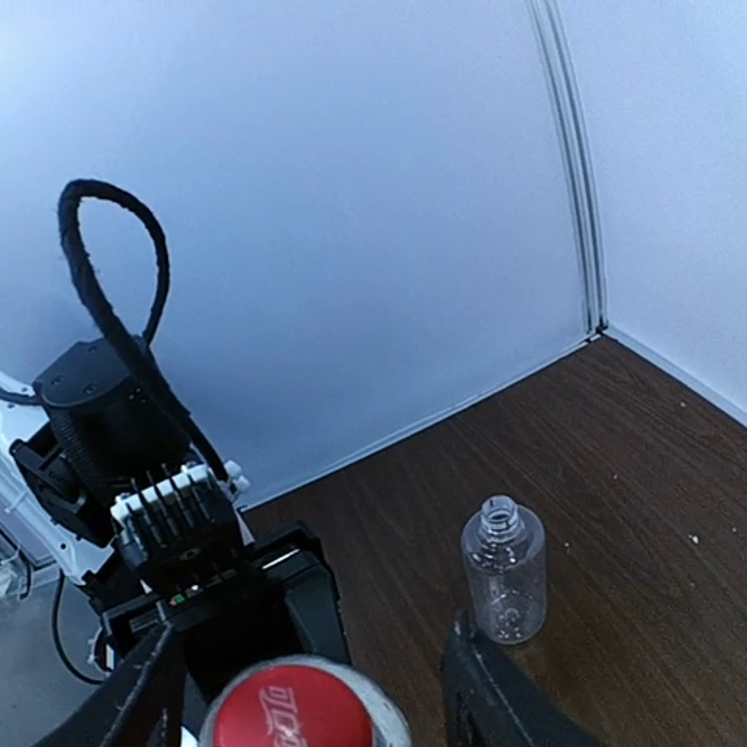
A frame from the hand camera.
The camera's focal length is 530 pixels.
Before approaching the red cap, the arm must first move 0.5cm left and 4.4cm down.
The gap from the gripper tips to the bottle at column 503, row 540 is around 31.7cm.
Counting only the direction the gripper points, the red cap is ahead of the jaw tips by 1.4cm.
